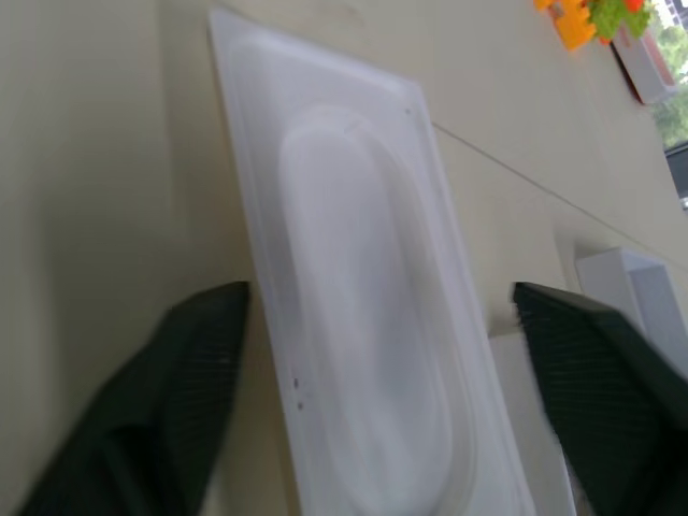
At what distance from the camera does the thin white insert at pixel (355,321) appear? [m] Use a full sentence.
The thin white insert at pixel (355,321) sits 0.121m from the camera.

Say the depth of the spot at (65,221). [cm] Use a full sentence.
From where the picture was taken, the spot at (65,221) is about 8.2cm away.

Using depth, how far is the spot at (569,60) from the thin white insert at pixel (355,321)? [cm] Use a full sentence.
The spot at (569,60) and the thin white insert at pixel (355,321) are 37.4cm apart.

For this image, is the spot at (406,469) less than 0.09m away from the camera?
No

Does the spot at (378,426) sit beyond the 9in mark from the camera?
No

